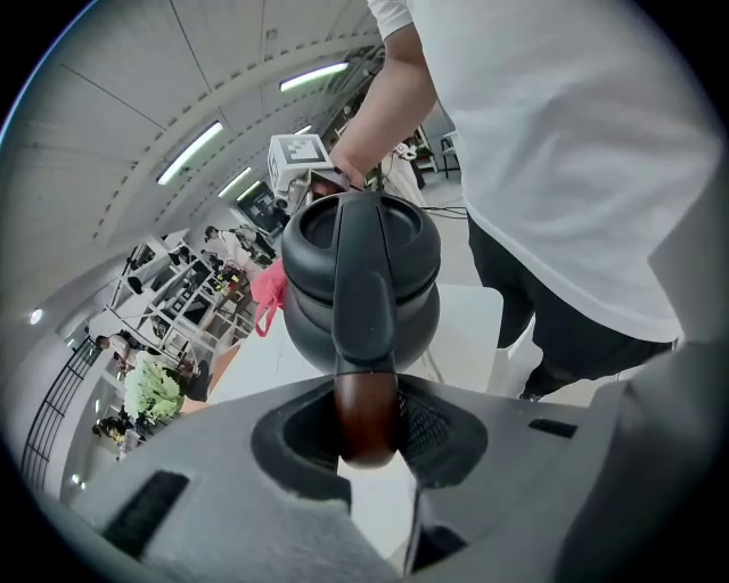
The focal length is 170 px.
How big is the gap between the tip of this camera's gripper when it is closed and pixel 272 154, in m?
0.256

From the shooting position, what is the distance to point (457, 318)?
24.4 cm

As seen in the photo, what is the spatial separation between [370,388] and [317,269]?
69 mm

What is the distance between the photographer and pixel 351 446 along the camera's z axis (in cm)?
7.0

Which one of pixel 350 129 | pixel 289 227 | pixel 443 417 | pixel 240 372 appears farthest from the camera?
pixel 240 372

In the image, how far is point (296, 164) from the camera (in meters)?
0.162

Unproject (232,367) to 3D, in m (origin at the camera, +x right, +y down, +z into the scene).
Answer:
(-0.465, 0.278, 0.491)

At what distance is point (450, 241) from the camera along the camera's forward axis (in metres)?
1.522

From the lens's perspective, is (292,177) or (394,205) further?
(292,177)

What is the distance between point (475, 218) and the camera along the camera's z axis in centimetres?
24.8

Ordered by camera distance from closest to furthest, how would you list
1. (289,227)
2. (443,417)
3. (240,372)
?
(443,417) → (289,227) → (240,372)

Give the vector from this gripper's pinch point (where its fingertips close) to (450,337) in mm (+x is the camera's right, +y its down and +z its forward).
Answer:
(118, 18, 121)

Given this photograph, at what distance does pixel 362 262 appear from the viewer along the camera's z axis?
0.305ft

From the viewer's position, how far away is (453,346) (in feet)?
0.722

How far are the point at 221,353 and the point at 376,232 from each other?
2.737m

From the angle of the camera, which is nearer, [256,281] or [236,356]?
[256,281]

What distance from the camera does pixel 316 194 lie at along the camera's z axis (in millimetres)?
191

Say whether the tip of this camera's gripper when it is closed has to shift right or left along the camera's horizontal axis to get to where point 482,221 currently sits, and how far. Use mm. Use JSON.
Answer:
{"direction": "right", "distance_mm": 182}

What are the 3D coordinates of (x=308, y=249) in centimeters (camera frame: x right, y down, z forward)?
(-3.3, -2.3, 9.8)

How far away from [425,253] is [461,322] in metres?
0.187

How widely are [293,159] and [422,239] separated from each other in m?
0.176

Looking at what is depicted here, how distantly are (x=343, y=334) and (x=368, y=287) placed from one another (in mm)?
26

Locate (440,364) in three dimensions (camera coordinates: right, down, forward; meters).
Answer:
(0.105, 0.105, 0.214)

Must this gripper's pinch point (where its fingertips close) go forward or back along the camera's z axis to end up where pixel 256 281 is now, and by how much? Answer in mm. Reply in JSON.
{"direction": "forward", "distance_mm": 68}

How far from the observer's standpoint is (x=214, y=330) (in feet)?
6.470

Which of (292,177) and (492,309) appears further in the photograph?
(492,309)

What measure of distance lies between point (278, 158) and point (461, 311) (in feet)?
1.064
